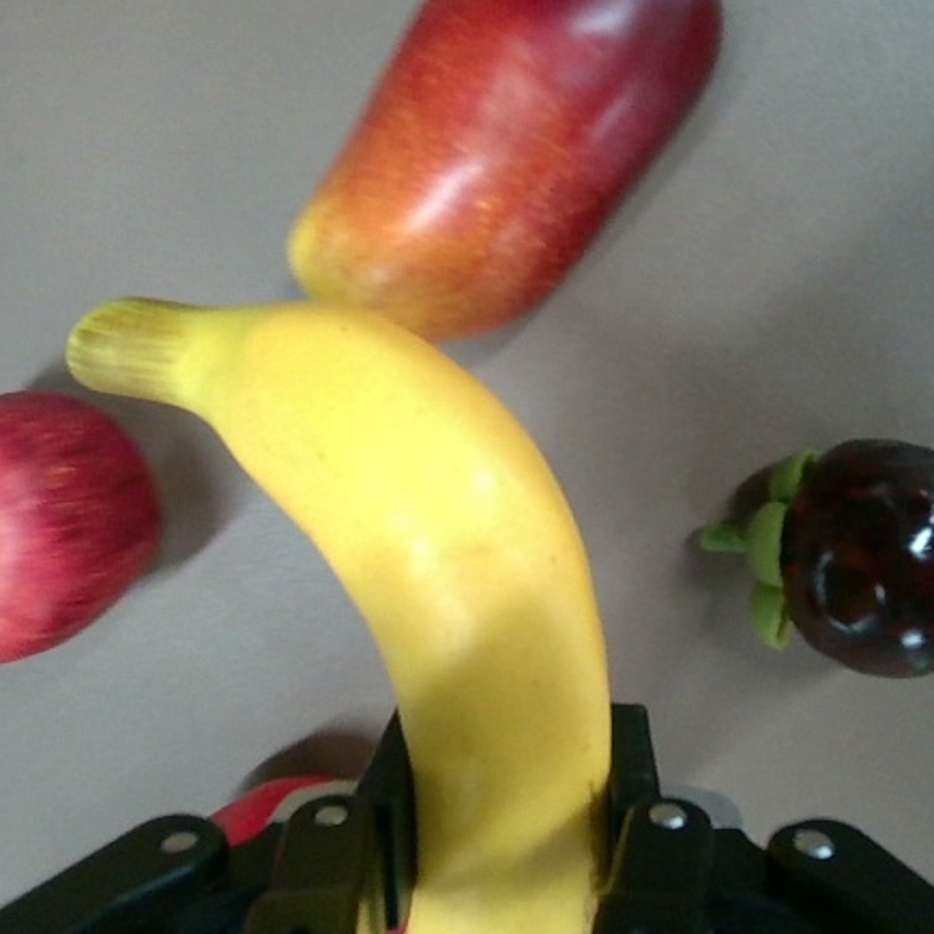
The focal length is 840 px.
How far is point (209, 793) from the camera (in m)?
0.27
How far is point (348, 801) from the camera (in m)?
0.12
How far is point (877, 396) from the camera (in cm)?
24.1
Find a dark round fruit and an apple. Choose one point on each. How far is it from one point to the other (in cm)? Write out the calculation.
Dark round fruit: at (892, 550), depth ≈ 19.9 cm
Apple: at (18, 499), depth ≈ 19.5 cm
Gap in the image plane ≈ 20.8 cm
Depth gap = 19.9 - 19.5 = 0.4 cm
Straight-line distance = √(gap in the image plane² + depth gap²) = √(20.8² + 0.4²) = 20.8 cm
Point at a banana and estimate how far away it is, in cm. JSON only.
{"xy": [424, 492], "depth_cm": 12.2}
